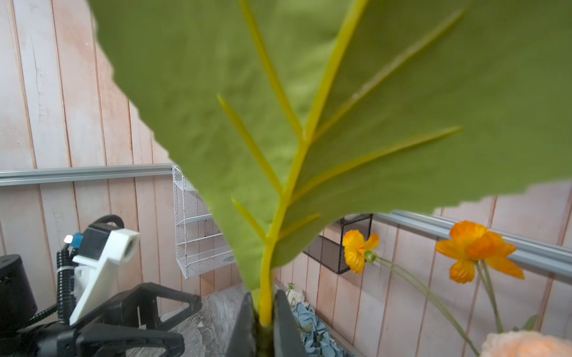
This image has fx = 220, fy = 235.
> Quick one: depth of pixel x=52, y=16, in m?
0.447m.
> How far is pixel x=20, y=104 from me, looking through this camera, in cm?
43.1cm.
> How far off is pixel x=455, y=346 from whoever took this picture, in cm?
46.9cm.
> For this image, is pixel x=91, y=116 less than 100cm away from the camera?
Yes.
